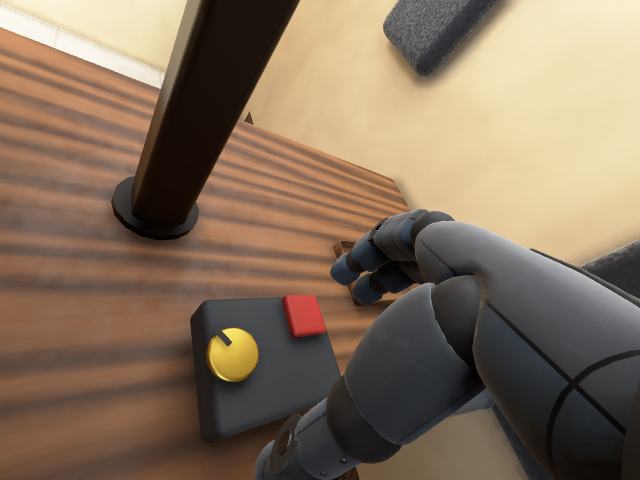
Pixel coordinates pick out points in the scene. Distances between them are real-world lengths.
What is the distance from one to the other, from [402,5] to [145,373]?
1.289 m

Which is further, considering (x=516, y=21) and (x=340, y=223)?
(x=516, y=21)

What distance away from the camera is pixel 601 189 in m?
0.658

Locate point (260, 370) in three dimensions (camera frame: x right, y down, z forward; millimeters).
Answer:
(-61, 134, 302)

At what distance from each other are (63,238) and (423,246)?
401 mm

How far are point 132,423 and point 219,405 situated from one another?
93 mm

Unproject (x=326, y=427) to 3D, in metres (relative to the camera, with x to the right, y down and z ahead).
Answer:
(0.002, 0.053, 0.082)

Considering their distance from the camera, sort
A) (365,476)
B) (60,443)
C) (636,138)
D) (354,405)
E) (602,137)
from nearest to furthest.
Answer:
(354,405), (60,443), (636,138), (602,137), (365,476)

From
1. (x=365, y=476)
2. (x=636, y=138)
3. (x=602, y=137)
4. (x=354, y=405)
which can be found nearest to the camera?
(x=354, y=405)

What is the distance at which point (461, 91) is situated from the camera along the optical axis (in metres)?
0.928

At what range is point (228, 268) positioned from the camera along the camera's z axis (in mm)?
439

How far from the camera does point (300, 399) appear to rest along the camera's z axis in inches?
12.21

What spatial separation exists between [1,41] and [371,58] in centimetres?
116.4

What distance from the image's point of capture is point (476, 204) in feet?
2.819

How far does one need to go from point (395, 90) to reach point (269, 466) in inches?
49.44

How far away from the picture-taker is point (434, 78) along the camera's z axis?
39.56 inches

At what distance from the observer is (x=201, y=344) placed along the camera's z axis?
29.8 cm

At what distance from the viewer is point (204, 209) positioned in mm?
476

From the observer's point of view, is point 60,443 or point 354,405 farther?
point 60,443

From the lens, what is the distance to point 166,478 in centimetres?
27.1

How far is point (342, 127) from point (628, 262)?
1072mm

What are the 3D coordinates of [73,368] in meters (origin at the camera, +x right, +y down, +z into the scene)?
(-0.231, 0.121, 0.275)
